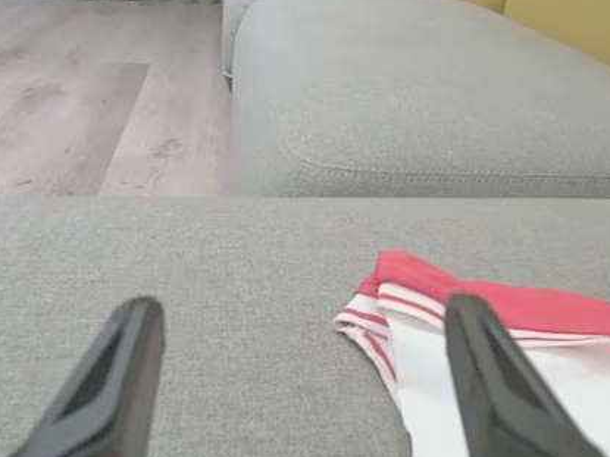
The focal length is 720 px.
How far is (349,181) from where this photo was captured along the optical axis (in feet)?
2.11

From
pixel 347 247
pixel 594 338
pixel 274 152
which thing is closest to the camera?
pixel 594 338

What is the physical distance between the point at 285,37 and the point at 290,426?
915 millimetres

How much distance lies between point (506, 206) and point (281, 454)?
28.5 centimetres

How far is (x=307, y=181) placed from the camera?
0.65m

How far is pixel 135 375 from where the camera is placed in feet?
0.28

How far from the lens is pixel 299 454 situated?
23.9 cm

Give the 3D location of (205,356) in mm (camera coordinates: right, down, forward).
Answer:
(-40, 51, 285)

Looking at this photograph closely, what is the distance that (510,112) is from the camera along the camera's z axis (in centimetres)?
73.7

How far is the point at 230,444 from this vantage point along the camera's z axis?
0.24m

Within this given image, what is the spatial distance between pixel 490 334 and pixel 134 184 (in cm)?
138.6

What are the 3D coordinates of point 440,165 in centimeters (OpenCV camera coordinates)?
(12.3, -5.7, 65.5)

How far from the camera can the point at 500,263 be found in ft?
1.22

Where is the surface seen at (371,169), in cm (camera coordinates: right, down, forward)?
(5.9, -5.2, 64.5)

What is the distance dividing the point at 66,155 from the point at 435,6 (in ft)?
2.71

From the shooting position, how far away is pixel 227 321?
12.11 inches

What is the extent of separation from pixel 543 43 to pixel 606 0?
0.16 m

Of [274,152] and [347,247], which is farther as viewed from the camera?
[274,152]

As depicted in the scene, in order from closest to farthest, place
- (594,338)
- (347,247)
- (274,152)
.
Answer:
(594,338), (347,247), (274,152)

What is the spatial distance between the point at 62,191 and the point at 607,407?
50.12 inches

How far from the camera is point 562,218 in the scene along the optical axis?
1.478 feet
